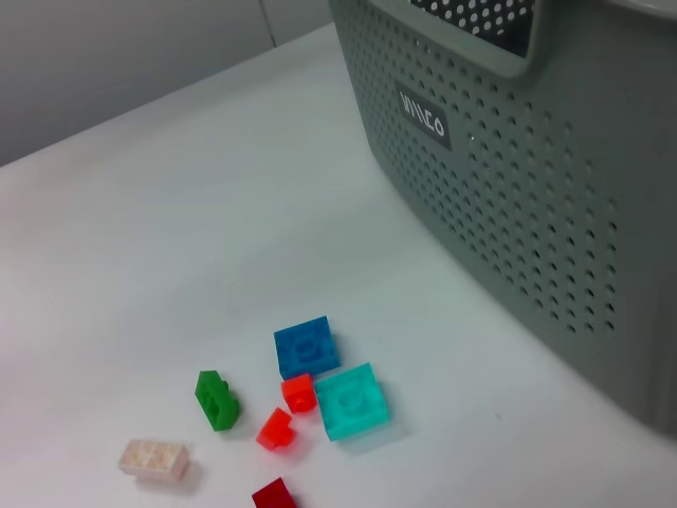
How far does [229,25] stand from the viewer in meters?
0.761

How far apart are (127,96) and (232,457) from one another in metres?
0.571

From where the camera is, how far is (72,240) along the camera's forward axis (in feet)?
1.681

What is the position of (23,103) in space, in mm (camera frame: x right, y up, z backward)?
(-369, 177, -743)

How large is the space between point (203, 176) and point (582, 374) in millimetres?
348

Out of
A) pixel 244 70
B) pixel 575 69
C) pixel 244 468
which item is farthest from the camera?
pixel 244 70

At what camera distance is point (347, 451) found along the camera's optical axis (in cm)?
30.9

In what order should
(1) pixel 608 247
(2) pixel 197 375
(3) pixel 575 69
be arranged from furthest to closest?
(2) pixel 197 375
(1) pixel 608 247
(3) pixel 575 69

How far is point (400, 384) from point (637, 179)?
171 millimetres

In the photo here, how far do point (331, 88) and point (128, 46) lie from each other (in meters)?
0.293

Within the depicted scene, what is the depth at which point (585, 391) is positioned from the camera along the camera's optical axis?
0.983ft

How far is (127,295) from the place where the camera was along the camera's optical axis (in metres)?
0.442

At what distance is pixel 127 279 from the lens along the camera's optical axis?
0.456m

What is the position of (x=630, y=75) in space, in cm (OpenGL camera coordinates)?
(7.8, 4.9, -17.6)

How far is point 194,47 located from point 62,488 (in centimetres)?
56.3

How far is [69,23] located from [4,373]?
44.7 cm

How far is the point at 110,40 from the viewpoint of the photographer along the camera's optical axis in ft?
2.398

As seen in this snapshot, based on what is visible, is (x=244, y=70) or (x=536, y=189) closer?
(x=536, y=189)

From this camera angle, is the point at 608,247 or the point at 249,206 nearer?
the point at 608,247

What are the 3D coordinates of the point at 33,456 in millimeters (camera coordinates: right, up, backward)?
(-174, -111, -360)

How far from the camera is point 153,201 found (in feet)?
1.718

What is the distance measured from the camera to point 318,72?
0.621m

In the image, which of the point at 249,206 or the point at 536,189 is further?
the point at 249,206
